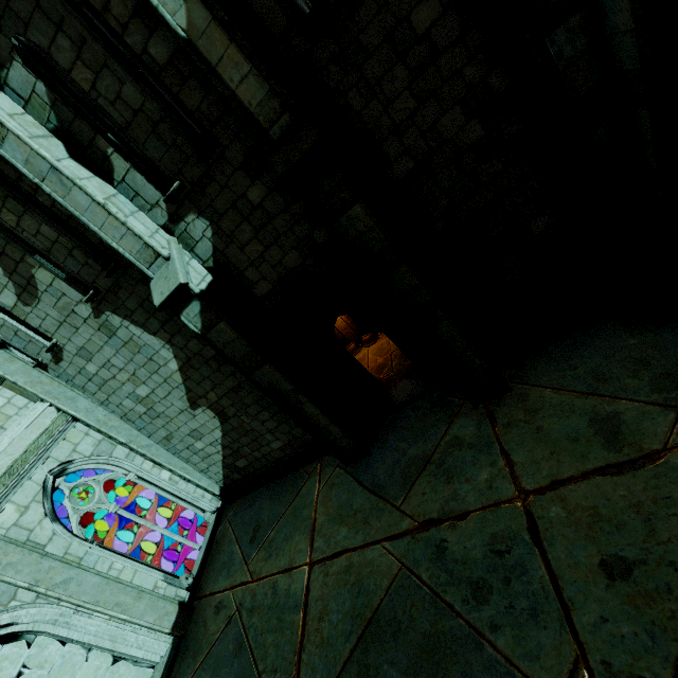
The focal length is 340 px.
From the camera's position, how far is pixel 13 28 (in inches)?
180

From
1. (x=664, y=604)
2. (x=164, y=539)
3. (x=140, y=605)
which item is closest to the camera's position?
(x=664, y=604)

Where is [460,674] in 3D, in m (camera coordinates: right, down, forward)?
(1.46, 4.02, 4.07)

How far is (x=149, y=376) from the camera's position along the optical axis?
8102 millimetres

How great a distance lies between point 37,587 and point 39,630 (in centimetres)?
94

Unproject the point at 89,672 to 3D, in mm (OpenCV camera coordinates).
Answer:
(-4996, 6672, 6789)

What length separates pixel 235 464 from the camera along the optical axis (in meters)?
9.59

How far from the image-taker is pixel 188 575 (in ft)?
28.7

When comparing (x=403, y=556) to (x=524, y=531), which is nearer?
(x=524, y=531)

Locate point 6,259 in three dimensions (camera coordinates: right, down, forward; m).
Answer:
(-6.48, -1.56, 6.62)

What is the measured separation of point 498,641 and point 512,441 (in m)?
2.61

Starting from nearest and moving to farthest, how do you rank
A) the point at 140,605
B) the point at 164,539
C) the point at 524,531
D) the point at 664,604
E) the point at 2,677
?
the point at 664,604 < the point at 524,531 < the point at 2,677 < the point at 140,605 < the point at 164,539

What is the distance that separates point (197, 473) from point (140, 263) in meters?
6.64

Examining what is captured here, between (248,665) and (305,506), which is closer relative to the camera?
(248,665)

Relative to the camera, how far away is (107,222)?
5594mm

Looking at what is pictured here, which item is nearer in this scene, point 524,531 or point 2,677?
point 524,531

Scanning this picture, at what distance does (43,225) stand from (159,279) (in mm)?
2414

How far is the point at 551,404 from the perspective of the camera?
5480mm

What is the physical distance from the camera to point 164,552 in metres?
8.91

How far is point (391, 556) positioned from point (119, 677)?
21.7ft

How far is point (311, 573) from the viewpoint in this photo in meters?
6.50

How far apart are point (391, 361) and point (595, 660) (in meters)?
6.47

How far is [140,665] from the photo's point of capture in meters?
7.43
